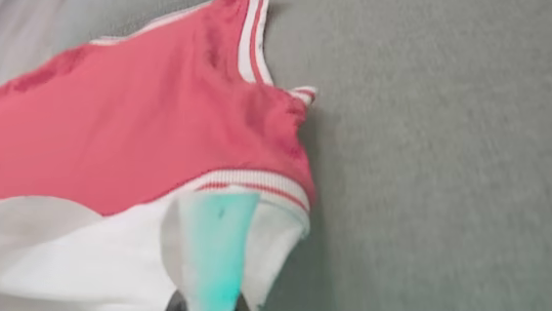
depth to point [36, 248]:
0.174 meters.
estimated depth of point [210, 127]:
0.236 meters.
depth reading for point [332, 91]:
0.255 meters.
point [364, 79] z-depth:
0.254 meters.
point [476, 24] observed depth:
0.259 meters.
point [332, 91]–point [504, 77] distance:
0.071 meters.
